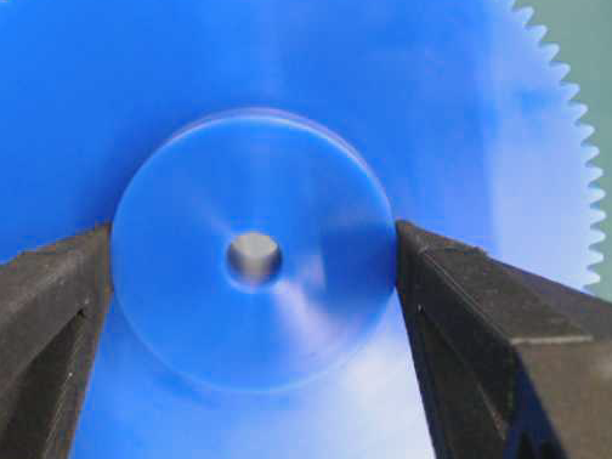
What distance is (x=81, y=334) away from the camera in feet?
0.461

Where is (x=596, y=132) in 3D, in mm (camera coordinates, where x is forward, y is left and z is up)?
(284, -106, 35)

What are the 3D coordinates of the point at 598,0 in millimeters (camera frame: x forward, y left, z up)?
(282, -106, 83)

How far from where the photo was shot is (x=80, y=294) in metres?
0.137

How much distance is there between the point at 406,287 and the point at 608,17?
18.1 cm

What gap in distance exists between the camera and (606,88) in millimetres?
283

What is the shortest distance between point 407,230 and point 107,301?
0.062 meters

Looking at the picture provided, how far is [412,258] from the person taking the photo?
145 mm

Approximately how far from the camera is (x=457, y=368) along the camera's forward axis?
5.32 inches

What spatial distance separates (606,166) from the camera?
0.931 ft

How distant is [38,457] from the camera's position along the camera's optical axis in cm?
12.4

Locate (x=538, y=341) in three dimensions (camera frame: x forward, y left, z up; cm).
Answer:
(9.7, -2.9, -1.4)

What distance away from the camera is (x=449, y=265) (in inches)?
5.13

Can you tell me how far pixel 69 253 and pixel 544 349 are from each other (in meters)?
0.083

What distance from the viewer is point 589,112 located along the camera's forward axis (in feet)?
0.931

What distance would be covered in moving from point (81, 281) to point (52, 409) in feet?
0.075

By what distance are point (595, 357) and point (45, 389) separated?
0.292 ft
